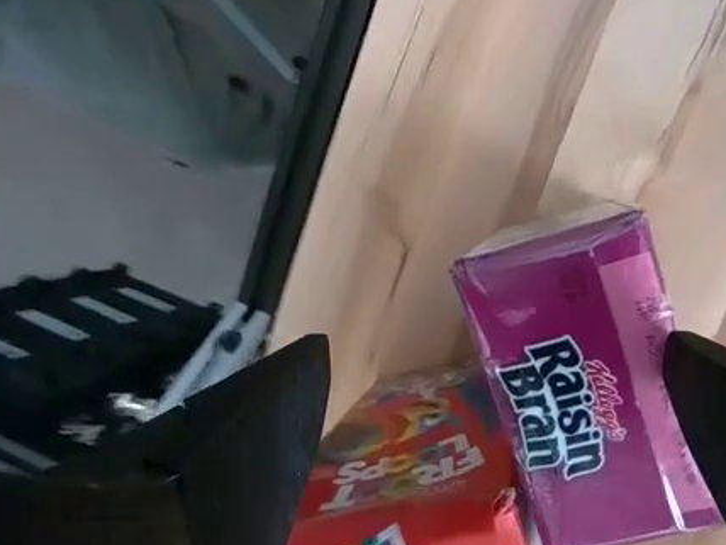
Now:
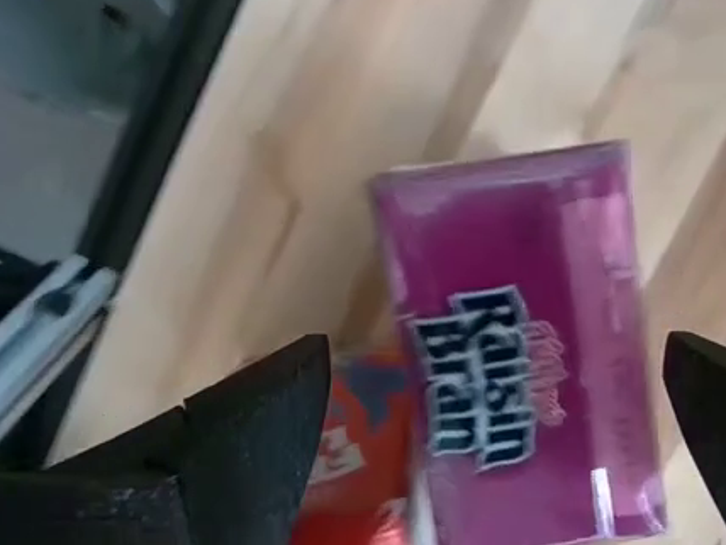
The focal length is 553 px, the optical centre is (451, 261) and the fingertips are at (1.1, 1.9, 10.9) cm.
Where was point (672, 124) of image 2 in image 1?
out of view
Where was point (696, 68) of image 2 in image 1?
out of view
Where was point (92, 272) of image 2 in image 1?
[251, 315]
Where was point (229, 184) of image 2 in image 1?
[352, 234]
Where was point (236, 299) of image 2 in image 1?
[365, 330]
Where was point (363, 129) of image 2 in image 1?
[457, 180]
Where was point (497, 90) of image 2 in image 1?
[573, 130]
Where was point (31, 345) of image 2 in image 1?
[215, 375]
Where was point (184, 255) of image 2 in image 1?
[320, 296]
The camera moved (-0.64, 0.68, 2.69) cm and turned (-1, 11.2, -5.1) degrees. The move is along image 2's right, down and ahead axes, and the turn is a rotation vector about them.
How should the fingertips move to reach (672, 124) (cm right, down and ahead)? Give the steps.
Match in image 1: out of view, so can't triangulate
Depth by eye ~ 20.9 cm
Right of the camera = (x - centre x) * depth / focal length = (672 - 451) * 20.9 / 553 = 8.4 cm
Down from the camera = (y - centre y) * depth / focal length = (124 - 261) * 20.9 / 553 = -5.2 cm
Offset = (right, down, depth) - fingertips = (8.4, -5.2, 20.9) - (1.1, 1.9, 10.9) = (7.3, -7.1, 10.0) cm
If I closed now, would that point be between the fingertips? no
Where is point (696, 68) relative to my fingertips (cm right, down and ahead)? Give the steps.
Match in image 1: out of view, so can't triangulate
Depth by eye ~ 20.7 cm
Right of the camera = (x - centre x) * depth / focal length = (696 - 451) * 20.7 / 553 = 9.2 cm
Down from the camera = (y - centre y) * depth / focal length = (68 - 261) * 20.7 / 553 = -7.2 cm
Offset = (right, down, depth) - fingertips = (9.2, -7.2, 20.7) - (1.1, 1.9, 10.9) = (8.1, -9.1, 9.8) cm
If I closed now, would that point be between the fingertips? no
